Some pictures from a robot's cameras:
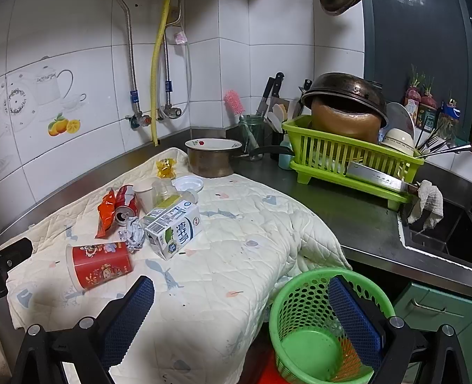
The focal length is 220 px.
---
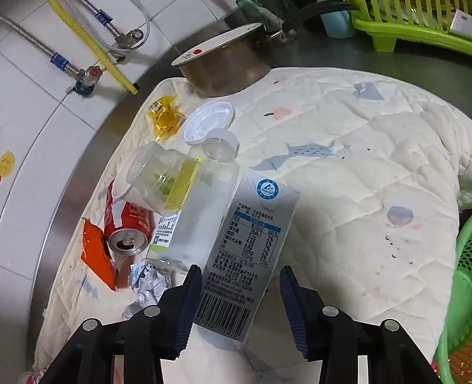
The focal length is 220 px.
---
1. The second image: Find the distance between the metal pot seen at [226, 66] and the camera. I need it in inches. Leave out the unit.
12.4
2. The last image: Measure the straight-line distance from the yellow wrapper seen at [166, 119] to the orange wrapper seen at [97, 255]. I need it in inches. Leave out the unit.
10.5
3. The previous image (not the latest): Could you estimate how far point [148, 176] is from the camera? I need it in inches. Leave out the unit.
26.8
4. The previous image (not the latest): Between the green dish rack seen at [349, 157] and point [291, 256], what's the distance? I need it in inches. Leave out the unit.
12.6
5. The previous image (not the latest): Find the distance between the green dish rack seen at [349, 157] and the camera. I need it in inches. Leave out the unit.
20.9
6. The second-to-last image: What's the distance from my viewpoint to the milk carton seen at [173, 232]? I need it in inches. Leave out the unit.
14.8
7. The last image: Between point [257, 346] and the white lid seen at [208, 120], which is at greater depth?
white lid seen at [208, 120]
